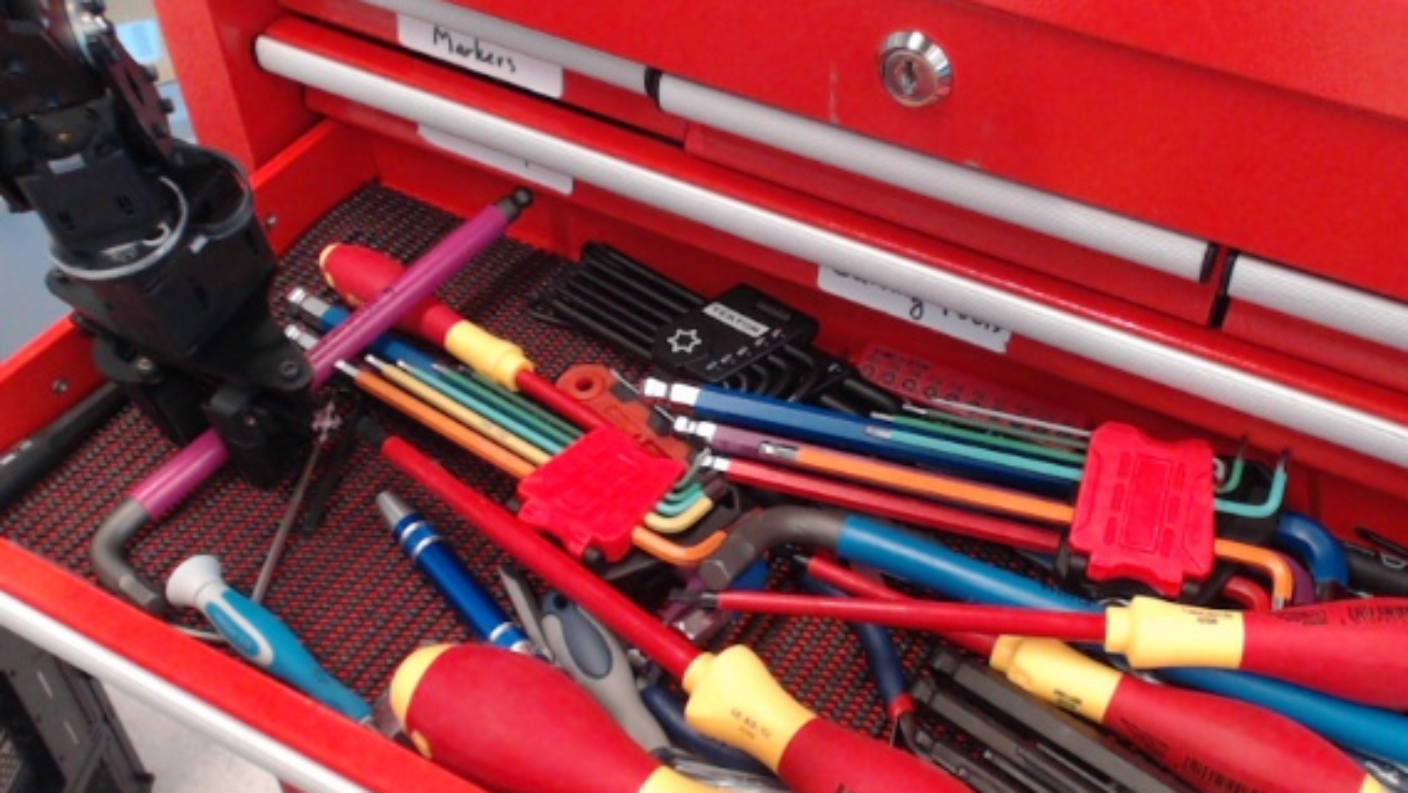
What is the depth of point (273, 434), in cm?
48.1
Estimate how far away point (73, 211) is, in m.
0.411
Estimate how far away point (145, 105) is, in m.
0.405
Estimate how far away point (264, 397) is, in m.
0.470
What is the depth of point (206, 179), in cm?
44.3
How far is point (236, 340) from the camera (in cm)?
46.3
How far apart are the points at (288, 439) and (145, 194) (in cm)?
11.1
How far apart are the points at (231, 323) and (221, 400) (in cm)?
2.5
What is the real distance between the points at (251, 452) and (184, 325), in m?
0.048
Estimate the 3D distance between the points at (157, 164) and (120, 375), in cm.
9.1
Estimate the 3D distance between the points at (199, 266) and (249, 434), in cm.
5.5
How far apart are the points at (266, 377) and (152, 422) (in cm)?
7.8
